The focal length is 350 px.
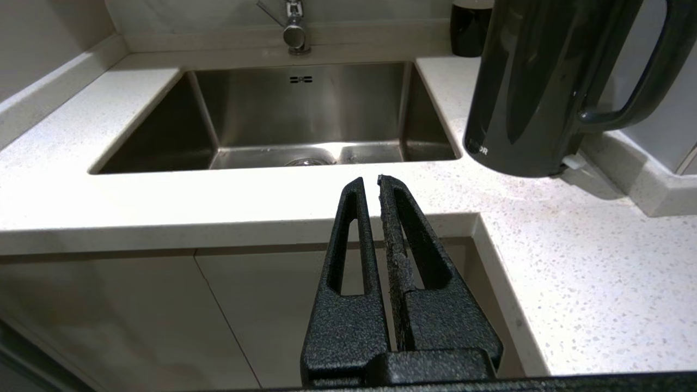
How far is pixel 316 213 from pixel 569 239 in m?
0.261

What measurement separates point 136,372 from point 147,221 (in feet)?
1.404

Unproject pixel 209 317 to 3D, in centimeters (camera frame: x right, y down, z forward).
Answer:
(-20.6, 17.3, 51.7)

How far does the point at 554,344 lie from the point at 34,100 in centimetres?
78.3

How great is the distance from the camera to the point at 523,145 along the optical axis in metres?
0.399

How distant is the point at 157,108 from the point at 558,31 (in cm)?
62.9

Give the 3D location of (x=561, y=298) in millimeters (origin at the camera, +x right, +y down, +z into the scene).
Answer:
(182, 84, 298)

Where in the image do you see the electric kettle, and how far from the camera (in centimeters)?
[526,87], 36.7 centimeters

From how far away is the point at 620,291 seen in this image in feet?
0.988

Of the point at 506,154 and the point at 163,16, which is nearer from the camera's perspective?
the point at 506,154

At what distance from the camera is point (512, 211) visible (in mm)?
379

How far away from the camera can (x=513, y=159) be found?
16.26 inches

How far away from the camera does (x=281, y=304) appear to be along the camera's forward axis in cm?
49.7

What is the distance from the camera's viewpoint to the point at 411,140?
768 mm

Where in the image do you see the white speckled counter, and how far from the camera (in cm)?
(572, 261), 32.7 cm

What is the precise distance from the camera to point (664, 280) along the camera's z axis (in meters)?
0.307

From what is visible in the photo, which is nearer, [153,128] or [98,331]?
[98,331]

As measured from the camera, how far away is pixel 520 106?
1.244ft

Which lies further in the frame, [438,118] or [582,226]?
[438,118]
